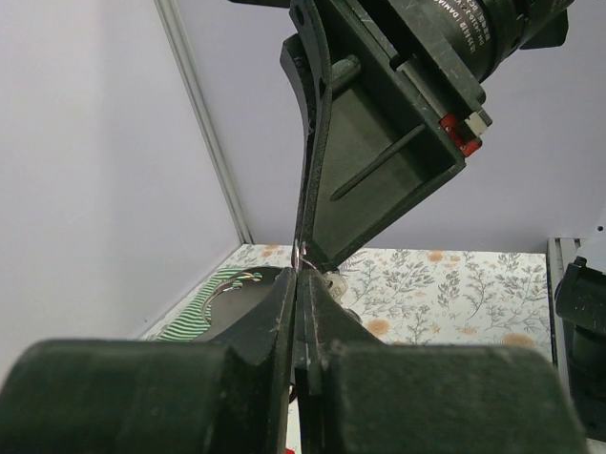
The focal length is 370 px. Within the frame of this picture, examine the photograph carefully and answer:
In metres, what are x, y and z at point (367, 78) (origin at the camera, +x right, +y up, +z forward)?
(0.027, 0.062, 0.154)

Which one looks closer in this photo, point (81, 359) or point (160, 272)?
point (81, 359)

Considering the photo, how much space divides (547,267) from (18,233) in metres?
0.891

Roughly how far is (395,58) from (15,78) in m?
0.682

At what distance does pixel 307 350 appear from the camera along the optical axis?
0.071 meters

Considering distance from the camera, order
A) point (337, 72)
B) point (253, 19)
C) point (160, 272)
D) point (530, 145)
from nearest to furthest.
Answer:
point (337, 72) < point (530, 145) < point (253, 19) < point (160, 272)

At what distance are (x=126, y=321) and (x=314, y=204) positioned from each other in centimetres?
73.6

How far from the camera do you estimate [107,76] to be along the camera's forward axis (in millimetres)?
717

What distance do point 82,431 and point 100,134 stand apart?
79.6 cm

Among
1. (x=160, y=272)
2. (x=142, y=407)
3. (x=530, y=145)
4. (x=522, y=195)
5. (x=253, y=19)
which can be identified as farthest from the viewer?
(x=160, y=272)

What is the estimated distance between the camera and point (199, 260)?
0.927 m

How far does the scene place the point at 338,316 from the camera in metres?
0.093

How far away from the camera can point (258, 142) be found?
0.904 m

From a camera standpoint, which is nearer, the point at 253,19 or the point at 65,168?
the point at 65,168

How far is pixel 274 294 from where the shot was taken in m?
0.111

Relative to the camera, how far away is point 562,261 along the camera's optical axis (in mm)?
638

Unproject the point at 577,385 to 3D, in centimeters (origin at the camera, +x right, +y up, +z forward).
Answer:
(32.0, -18.5, 42.3)

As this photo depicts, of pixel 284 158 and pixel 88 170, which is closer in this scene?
pixel 88 170

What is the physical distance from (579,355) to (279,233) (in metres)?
0.719

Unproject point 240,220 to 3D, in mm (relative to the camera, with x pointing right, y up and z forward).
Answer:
(-176, 17, 1039)

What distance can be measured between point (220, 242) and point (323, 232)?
0.870 metres

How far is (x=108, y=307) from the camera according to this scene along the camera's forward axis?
722 millimetres

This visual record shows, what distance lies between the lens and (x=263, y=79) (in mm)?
816
